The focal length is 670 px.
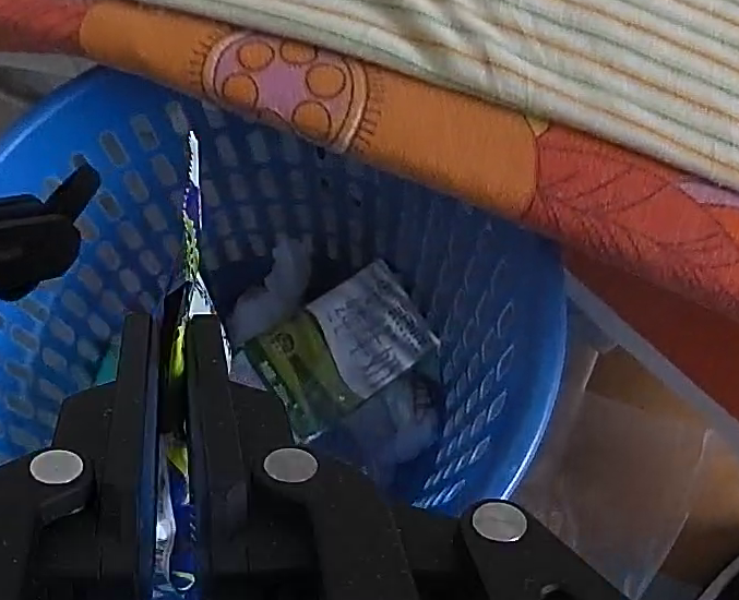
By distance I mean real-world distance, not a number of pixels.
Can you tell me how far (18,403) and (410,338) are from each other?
0.700ft

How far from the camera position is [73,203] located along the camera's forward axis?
7.22 inches

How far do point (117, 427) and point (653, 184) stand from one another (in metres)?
0.154

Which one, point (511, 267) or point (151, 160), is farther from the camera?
point (151, 160)

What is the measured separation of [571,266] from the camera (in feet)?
0.743

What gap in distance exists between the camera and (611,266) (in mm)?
188

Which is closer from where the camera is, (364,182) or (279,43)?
(279,43)

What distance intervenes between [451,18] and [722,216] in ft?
0.330

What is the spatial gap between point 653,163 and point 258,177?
23.4 cm

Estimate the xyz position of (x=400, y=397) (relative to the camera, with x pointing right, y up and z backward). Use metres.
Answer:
(0.020, -0.059, -0.407)

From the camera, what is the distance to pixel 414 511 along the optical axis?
0.087 meters

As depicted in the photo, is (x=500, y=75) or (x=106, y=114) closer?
(x=500, y=75)

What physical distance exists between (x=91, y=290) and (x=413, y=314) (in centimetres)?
18.3

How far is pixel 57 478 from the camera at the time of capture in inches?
2.92

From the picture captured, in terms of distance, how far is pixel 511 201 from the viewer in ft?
0.593

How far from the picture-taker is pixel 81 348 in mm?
353

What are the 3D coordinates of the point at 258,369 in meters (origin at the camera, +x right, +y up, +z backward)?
(-0.057, -0.036, -0.347)

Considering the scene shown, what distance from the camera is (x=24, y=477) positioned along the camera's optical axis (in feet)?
0.242

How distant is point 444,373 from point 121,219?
20.4 centimetres

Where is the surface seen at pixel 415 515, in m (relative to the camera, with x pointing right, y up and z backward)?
(0.007, -0.029, -0.087)

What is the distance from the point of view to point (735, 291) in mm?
170

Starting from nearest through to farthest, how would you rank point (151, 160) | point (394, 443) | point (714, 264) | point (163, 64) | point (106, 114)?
1. point (714, 264)
2. point (163, 64)
3. point (106, 114)
4. point (151, 160)
5. point (394, 443)

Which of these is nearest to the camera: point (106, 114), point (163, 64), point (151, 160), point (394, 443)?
point (163, 64)
